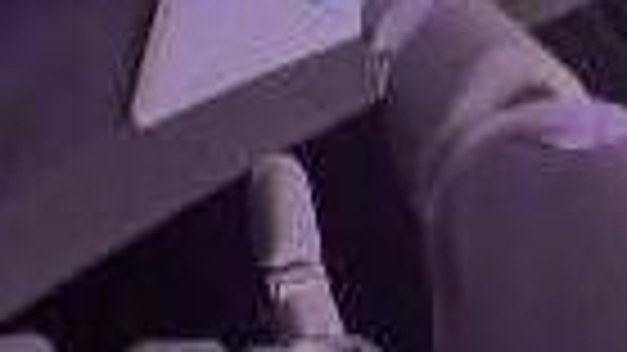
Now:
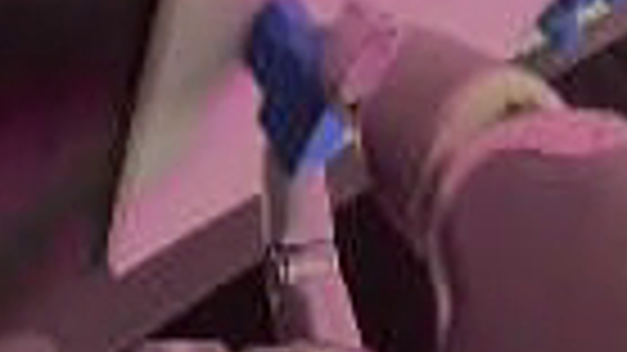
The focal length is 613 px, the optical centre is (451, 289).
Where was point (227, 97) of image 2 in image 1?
out of view
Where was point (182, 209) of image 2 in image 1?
[201, 78]
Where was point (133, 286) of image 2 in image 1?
[149, 163]
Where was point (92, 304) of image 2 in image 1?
[111, 174]
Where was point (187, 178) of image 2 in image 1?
[209, 40]
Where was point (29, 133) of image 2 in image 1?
out of view
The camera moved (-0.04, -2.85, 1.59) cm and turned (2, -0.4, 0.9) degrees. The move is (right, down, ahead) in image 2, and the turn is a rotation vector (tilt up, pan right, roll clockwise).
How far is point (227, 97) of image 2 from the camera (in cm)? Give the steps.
In image 1: out of view, so can't triangulate
Depth ≈ 13.5 cm
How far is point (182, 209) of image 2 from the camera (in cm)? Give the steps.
In image 1: (201, 78)
Lens distortion: too large to triangulate
Depth ≈ 17.3 cm
